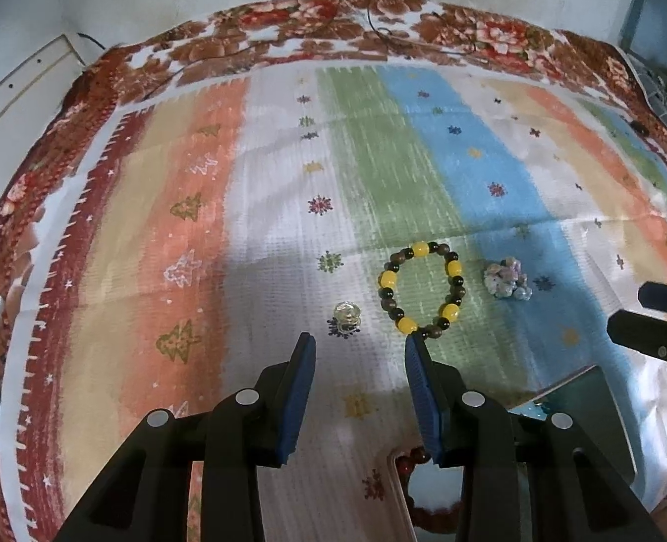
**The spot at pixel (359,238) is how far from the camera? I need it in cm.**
~26.2 cm

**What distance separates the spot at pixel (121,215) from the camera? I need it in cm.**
~29.1 cm

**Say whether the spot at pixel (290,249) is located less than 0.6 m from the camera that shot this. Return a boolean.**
true

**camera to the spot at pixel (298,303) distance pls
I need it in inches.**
~9.1 in

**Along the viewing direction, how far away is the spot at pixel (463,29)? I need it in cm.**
~57.8 cm

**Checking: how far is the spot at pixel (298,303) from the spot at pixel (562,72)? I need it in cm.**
~100.2 cm

